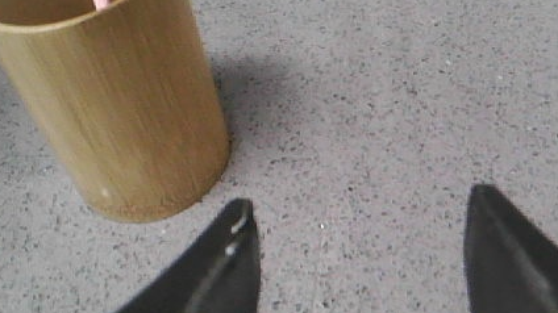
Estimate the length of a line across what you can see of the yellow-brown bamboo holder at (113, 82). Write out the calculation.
Real size ≈ 7.6 cm
Opposite edges: (31, 112), (191, 11)
Size in pixels = sqrt((191 - 31)^2 + (112 - 11)^2) = 189 px
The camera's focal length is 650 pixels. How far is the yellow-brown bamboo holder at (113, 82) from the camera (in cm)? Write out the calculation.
Depth = focal length * real size / size in pixels = 650 * 7.6 / 189 = 26.1 cm
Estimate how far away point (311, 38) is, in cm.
41.2
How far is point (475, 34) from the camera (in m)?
0.408
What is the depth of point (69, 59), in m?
0.239
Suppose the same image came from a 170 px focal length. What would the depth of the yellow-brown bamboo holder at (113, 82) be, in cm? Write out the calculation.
Depth = focal length * real size / size in pixels = 170 * 7.6 / 189 = 6.8 cm
